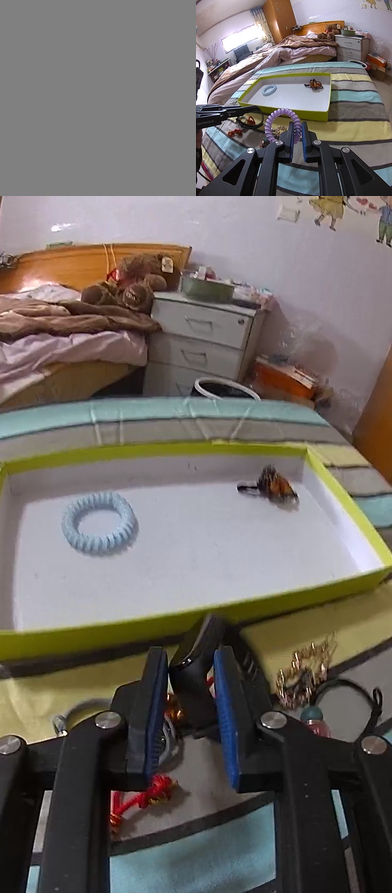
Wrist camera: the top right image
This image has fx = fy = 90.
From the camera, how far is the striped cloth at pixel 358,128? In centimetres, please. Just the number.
14.4
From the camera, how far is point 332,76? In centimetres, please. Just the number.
29.9
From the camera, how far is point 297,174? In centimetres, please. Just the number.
11.2
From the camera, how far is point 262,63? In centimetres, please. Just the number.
77.0
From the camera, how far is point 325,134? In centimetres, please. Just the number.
16.0
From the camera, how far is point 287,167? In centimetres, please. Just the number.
12.6
